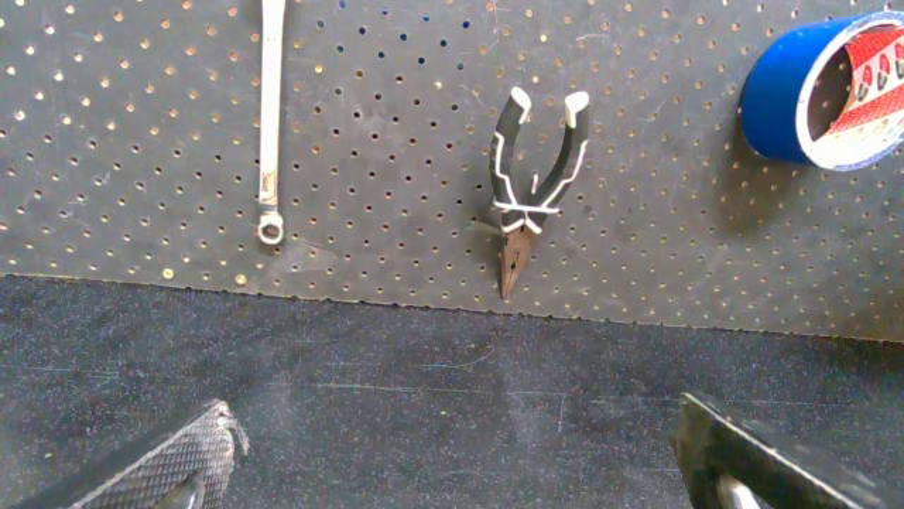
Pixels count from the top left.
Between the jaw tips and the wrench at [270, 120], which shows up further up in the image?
the wrench at [270, 120]

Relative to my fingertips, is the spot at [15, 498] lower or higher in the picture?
lower

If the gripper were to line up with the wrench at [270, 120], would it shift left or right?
left

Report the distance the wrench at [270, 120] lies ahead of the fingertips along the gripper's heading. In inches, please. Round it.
9

